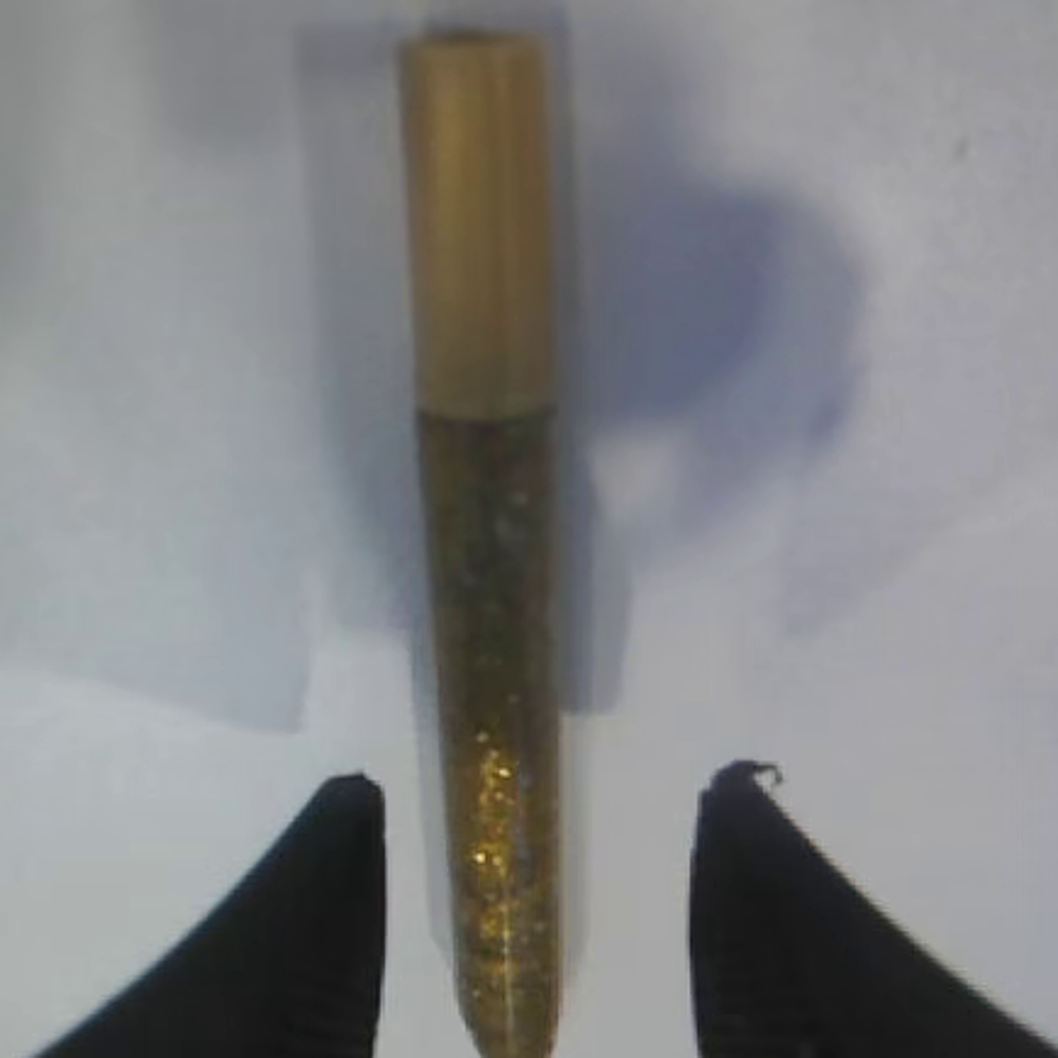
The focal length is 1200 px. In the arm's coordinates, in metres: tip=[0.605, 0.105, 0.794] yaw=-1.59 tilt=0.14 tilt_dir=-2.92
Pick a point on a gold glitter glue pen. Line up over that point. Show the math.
Gold glitter glue pen: at (474, 86)
Going straight down, the gripper lands at: (538, 773)
Gap right in the picture ~ -0.006 m
Gap up in the picture ~ 0.071 m
Picture right, in the arm's axes = (cos(yaw), sin(yaw)) = (cos(-1.59), sin(-1.59)) = (-0.019, -1.000)
Picture up, in the arm's axes = (-sin(yaw), cos(yaw)) = (1.000, -0.019)
Move = gap right * picture right + gap up * picture up = -0.006 * (-0.019, -1.000) + 0.071 * (1.000, -0.019) = (0.071, 0.005) m
Target = tip + move = (0.605, 0.105) + (0.071, 0.005) = (0.676, 0.110) m
Distance to move = sqrt(0.071**2 + 0.005**2) = 0.071 m
Already lined up (within 0.02 m)? 0.071 >= 0.02, so no
